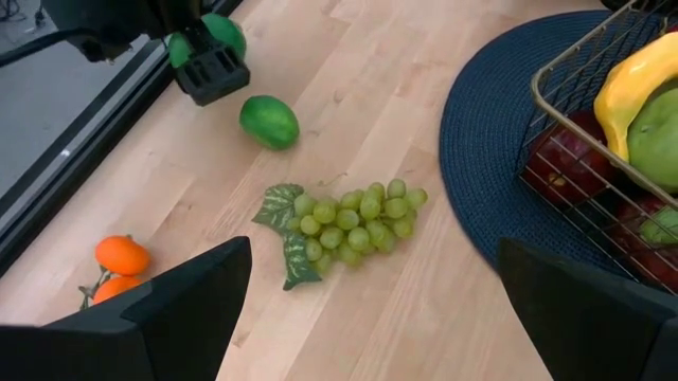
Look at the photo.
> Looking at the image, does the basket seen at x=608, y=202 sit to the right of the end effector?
Yep
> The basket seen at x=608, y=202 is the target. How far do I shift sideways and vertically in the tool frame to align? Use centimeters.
Right: 20.5 centimeters, then down: 4.5 centimeters
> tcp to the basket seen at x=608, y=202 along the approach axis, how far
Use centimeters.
16.0 centimeters
